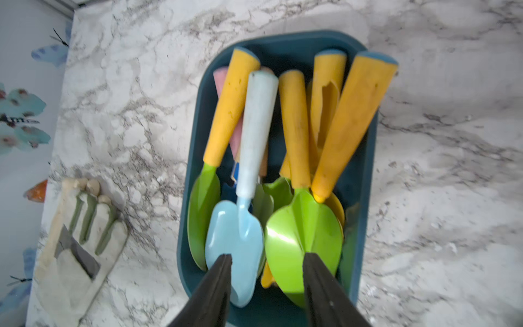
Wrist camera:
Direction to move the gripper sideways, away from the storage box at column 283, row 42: left.
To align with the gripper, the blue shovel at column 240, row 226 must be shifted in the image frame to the right.
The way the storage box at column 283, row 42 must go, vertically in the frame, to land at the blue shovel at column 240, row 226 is down.
